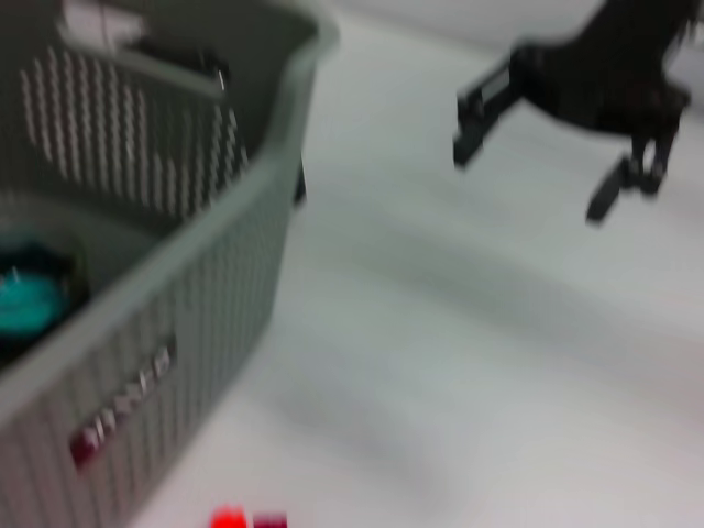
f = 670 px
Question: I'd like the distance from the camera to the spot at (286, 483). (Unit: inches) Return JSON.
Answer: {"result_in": 13.5}

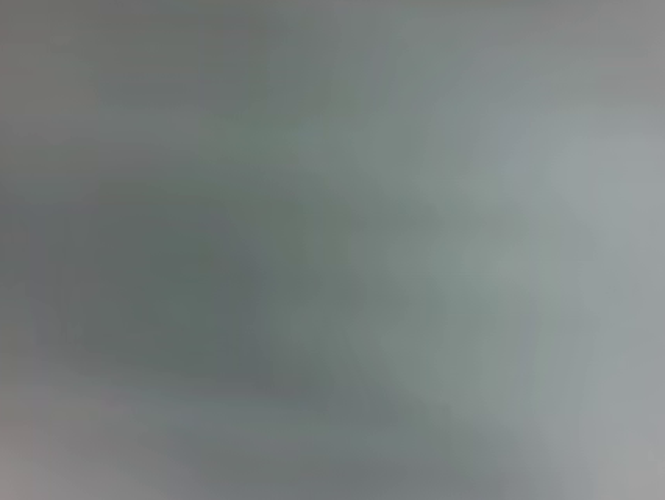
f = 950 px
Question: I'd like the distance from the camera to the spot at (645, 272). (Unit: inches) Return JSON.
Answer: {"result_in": 9.3}

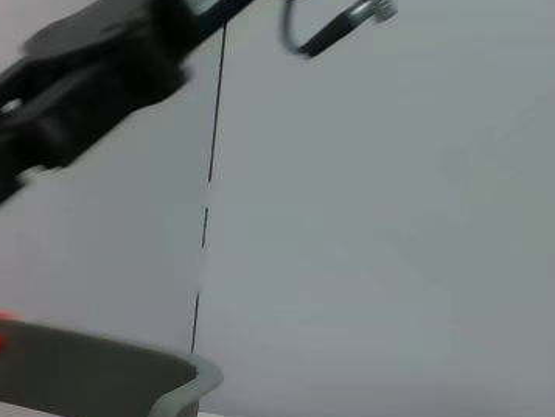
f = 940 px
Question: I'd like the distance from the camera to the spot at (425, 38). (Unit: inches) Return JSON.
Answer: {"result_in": 35.0}

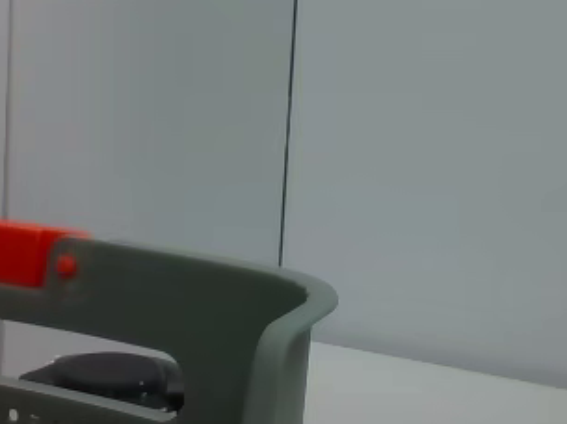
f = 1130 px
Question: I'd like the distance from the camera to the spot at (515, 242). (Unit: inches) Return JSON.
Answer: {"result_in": 35.4}

